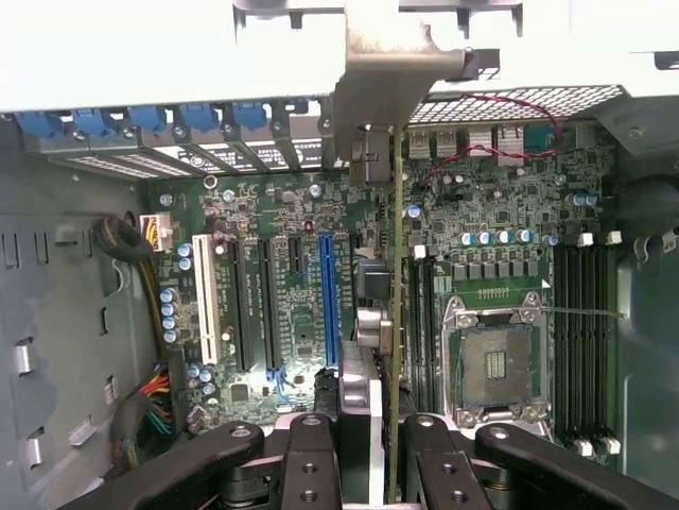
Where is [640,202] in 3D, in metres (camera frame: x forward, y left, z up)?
(0.270, -0.197, 0.038)

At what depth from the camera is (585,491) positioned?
7.9 centimetres

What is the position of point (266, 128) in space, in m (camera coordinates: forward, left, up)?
(0.174, 0.030, 0.055)

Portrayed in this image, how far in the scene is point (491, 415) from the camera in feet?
0.970

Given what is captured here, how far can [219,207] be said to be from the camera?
0.281 metres

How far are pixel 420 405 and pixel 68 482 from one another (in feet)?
0.689

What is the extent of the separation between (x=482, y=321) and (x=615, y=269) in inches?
4.08

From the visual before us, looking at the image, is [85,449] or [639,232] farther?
[639,232]

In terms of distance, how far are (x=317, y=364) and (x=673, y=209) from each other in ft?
0.793

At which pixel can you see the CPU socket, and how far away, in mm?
(493, 367), 296 mm

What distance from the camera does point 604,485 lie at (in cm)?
7.9

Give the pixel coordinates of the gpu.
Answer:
[397, 318]

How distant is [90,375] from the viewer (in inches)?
8.33

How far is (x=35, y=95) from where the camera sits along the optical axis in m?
0.129

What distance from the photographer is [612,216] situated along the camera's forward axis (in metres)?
0.294

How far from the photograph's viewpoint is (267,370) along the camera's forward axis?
11.27 inches

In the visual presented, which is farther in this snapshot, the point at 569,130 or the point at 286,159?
the point at 569,130

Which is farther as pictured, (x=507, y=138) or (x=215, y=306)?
(x=215, y=306)

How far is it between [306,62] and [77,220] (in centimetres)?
14.9
